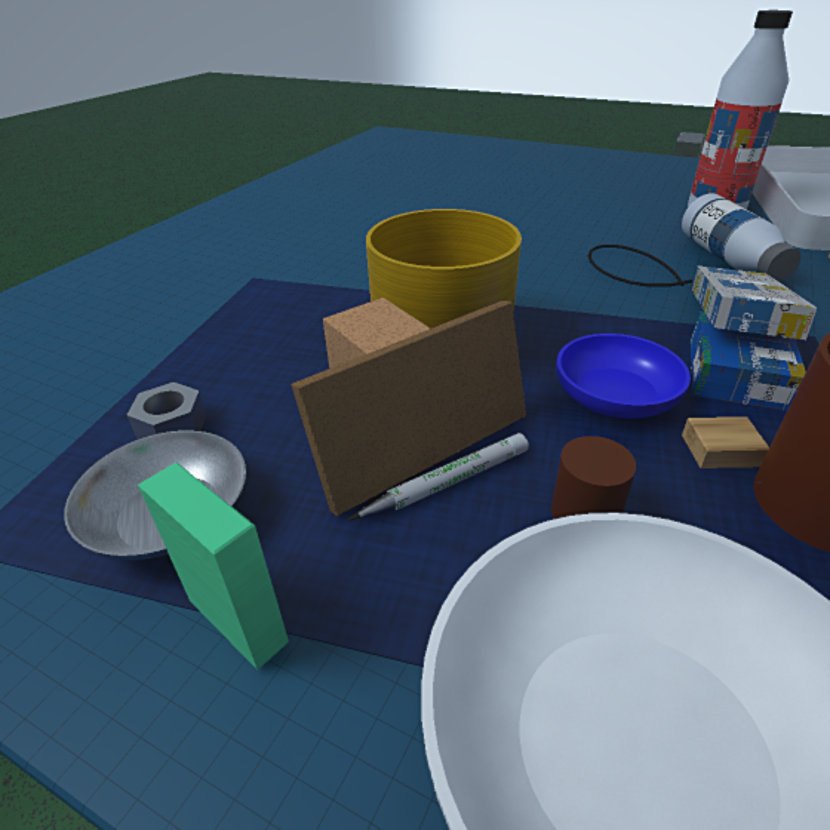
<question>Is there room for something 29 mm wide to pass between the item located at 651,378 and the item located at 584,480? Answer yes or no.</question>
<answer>yes</answer>
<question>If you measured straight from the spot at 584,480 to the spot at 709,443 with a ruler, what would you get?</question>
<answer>roughly 103 mm</answer>
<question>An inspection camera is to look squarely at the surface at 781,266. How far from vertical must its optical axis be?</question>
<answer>roughly 90°</answer>
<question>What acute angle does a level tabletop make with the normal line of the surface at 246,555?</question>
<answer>roughly 0°</answer>
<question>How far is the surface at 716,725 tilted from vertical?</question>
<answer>roughly 90°</answer>
